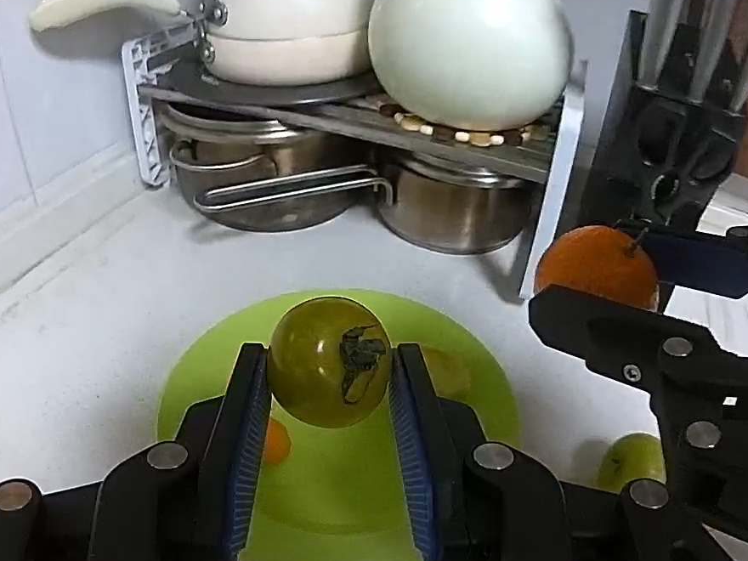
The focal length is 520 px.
If the black knife block at (667,150) and the fruit at (331,360) were packed into a tray keeping their left-to-right order from the photo, which end would the black knife block at (667,150) go in, right or left?
A) right B) left
A
In a re-render with exponential distance fog, which would show stronger contrast, the fruit at (331,360) or the black knife block at (667,150)?
A) the fruit B) the black knife block
A
If someone blew on the black knife block at (667,150) from the side facing away from the middle of the photo, which way would it drift in the image, right or left?
A) right B) left
B
